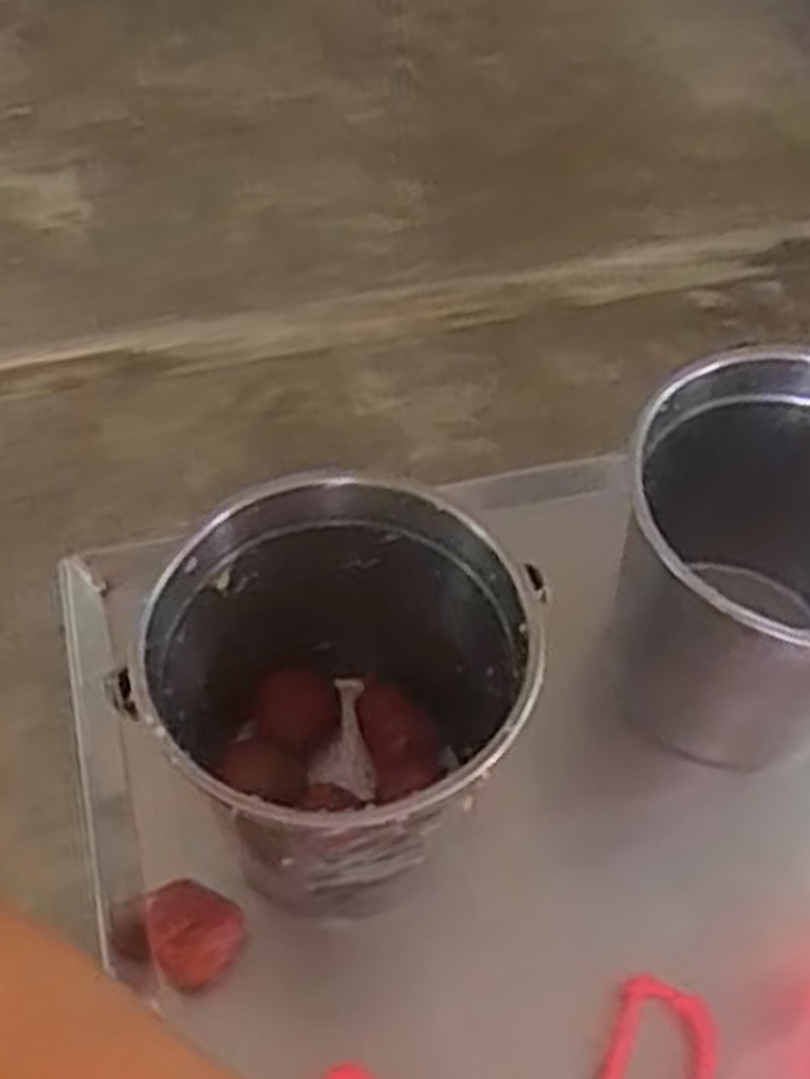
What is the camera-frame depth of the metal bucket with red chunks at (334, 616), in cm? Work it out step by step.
Edge pixels: (534, 567), (262, 894)
True size parallel to the image plane: about 16.3 cm
Apparent size = sqrt((534 - 262)^2 + (894 - 567)^2) = 425 px
Focal length: about 1170 px
Depth = focal length * true size / apparent size = 1170 * 16.3 / 425 = 44.9 cm
